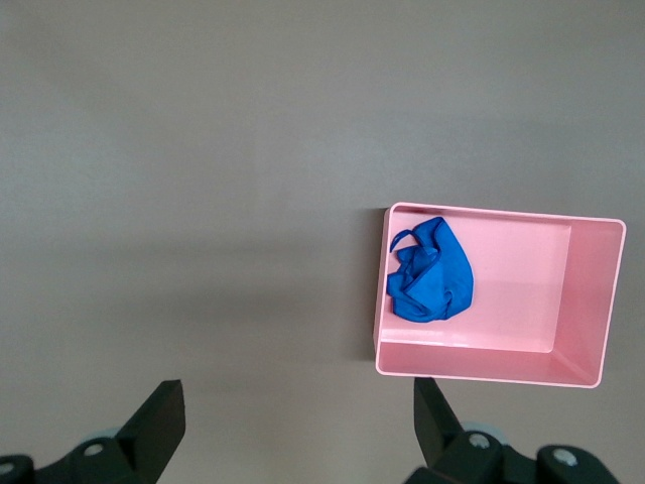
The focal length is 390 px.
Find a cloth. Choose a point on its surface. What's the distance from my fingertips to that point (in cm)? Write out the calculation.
Where the fingertips would meet: at (299, 385), depth ≈ 16.4 cm
Cloth: at (430, 286), depth ≈ 58.5 cm
Forward = object depth − fingertip depth = 58.5 − 16.4 = 42.1 cm
Right of the fingertips ≈ 16.9 cm
Down from the fingertips ≈ 0.5 cm
Total distance = √(forward² + right² + down²) = √(42.1² + 16.9² + 0.5²) = 45.4 cm
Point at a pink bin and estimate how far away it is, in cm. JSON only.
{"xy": [534, 327], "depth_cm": 63.9}
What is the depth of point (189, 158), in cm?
60.5
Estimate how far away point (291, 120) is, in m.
0.598
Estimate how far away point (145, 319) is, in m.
0.639
